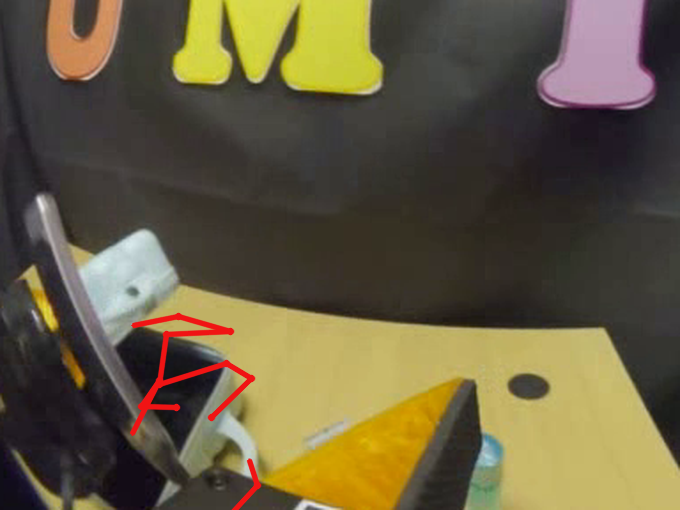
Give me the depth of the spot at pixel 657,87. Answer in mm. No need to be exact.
679 mm.
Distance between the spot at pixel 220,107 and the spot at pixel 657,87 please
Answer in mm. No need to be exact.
628 mm.
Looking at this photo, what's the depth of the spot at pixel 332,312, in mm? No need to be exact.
923 mm.
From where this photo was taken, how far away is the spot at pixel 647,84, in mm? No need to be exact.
670 mm.
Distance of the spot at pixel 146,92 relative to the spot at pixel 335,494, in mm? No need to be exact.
844 mm.
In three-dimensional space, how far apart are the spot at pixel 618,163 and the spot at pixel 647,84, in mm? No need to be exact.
136 mm.
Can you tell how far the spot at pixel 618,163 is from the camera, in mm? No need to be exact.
732 mm.
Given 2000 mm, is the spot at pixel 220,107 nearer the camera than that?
Yes.
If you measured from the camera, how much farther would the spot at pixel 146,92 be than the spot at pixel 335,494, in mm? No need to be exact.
724 mm.
